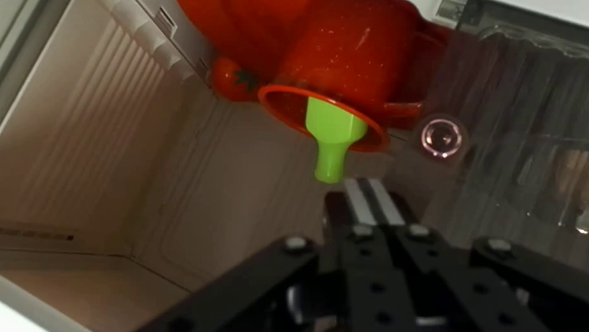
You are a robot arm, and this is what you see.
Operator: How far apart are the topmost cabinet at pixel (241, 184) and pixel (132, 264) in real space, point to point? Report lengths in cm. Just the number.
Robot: 14.7
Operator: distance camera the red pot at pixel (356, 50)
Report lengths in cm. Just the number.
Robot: 27.9
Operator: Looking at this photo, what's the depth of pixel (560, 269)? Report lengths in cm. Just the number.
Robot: 11.7
